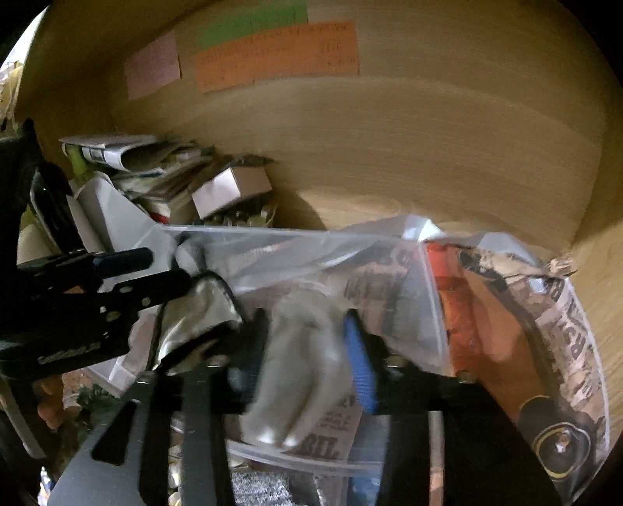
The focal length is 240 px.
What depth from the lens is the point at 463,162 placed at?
0.197 meters

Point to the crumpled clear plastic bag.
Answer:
[295, 363]

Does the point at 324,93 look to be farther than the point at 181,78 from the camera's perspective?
No

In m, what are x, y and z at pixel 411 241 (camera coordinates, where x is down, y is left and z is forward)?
(-0.013, -0.083, 0.175)

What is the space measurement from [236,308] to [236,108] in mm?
236

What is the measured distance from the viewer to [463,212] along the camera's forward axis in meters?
0.231

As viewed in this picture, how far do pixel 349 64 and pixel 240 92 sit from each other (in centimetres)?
13.3

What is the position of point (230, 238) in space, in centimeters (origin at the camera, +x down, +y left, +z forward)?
(-1.8, 6.7, 21.0)

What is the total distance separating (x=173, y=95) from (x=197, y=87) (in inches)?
2.01

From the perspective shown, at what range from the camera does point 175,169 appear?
0.772 feet

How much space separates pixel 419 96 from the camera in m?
0.174

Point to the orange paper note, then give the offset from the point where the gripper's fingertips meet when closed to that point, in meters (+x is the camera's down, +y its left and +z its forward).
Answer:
(277, 55), offset (-0.255, 0.032, 0.060)

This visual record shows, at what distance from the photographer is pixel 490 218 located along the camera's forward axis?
0.219 m

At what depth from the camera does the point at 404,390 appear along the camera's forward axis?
0.212 ft

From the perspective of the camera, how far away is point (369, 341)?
9.4 centimetres

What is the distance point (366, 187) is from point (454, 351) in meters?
0.198

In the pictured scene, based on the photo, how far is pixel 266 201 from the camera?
295 mm

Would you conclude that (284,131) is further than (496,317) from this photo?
Yes

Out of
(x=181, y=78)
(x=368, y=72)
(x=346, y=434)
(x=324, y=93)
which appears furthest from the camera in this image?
(x=181, y=78)
